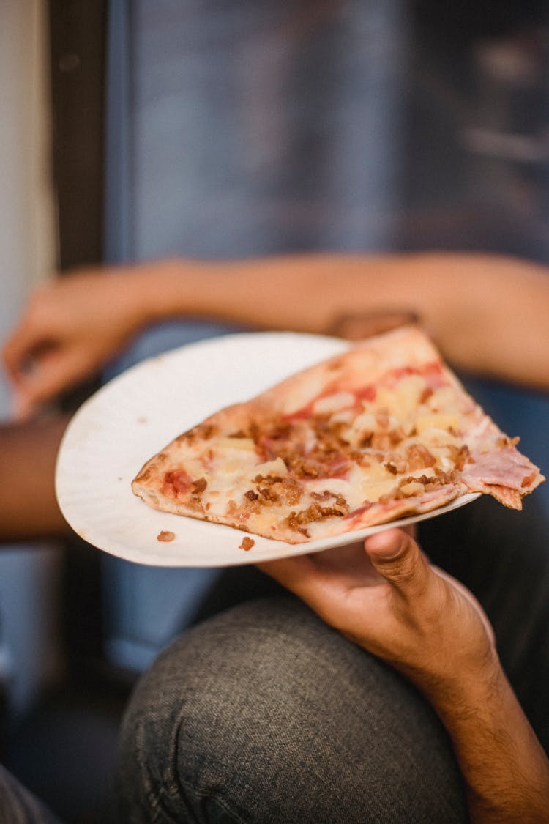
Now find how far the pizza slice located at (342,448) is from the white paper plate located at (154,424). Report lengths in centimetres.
10 centimetres

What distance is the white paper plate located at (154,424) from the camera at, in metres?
0.49 metres

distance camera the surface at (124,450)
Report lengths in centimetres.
46 centimetres

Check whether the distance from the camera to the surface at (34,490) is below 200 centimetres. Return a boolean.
true

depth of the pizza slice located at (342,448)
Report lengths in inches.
19 inches

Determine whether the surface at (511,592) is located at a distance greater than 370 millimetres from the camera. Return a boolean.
true

